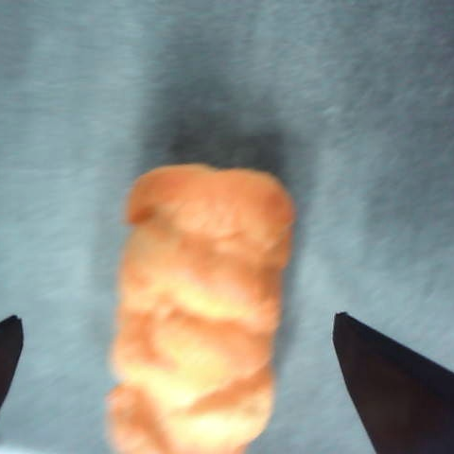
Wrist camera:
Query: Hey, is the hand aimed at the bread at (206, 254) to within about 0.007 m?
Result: No.
